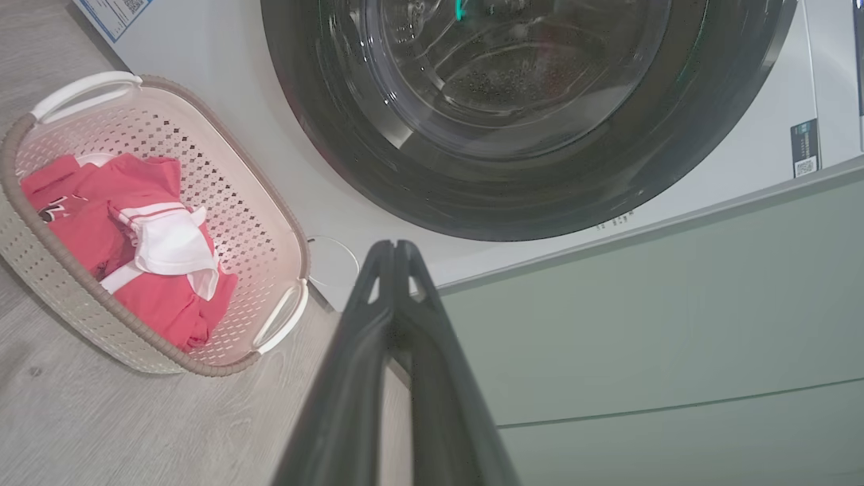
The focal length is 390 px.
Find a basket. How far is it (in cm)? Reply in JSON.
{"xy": [146, 119], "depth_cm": 46.3}
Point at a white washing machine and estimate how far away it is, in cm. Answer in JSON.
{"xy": [503, 95], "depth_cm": 46.9}
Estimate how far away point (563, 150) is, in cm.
44.9
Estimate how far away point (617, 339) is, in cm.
64.8
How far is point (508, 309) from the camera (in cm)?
65.7
